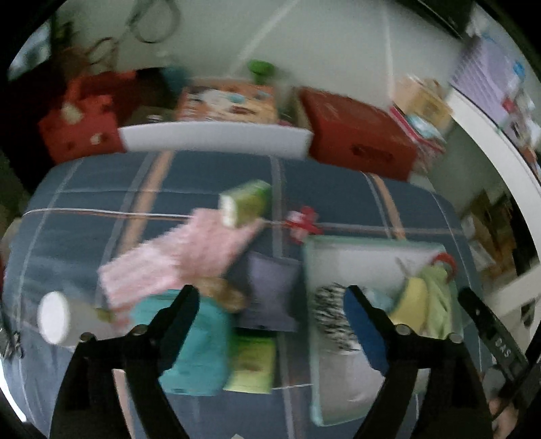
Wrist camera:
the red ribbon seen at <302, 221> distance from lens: 27.6 centimetres.
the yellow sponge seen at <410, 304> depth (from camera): 20.4 centimetres.
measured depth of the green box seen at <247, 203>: 25.0 centimetres.
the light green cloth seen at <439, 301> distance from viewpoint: 21.0 centimetres.
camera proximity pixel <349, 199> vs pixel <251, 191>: Pixel <251, 191>.
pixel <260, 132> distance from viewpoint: 36.9 centimetres.
